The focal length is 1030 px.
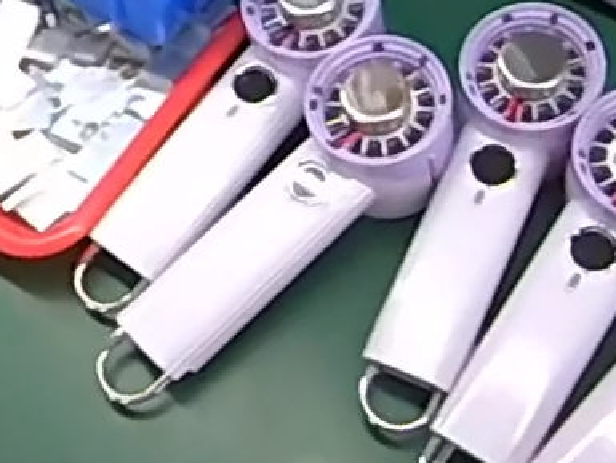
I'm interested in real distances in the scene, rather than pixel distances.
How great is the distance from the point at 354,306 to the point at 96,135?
0.498ft

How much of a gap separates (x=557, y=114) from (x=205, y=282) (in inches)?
6.73

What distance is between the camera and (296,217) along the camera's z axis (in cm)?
46.2

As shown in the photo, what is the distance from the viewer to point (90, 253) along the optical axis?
0.47 m

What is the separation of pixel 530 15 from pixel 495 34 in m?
0.02

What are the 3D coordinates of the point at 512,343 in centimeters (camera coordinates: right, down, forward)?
(8.7, 4.8, 43.1)

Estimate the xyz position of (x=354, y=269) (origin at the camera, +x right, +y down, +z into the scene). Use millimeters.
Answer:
(23, 19, 504)

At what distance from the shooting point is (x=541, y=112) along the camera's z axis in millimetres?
446

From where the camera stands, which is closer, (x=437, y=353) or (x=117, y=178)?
(x=437, y=353)

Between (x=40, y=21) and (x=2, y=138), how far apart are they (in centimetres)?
6.9

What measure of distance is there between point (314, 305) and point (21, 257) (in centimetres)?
14.3

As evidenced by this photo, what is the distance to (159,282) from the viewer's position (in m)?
0.45

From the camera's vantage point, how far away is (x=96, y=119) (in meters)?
0.51

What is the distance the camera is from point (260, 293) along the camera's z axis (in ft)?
1.49

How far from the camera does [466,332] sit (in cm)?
43.8

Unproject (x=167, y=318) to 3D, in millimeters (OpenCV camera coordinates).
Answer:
(-60, 37, 446)

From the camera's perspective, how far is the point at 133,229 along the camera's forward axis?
46.9 cm

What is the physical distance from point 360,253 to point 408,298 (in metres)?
0.06

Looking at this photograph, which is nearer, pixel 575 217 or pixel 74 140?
pixel 575 217

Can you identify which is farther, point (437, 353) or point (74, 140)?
point (74, 140)

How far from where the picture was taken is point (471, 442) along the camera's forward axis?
1.357ft
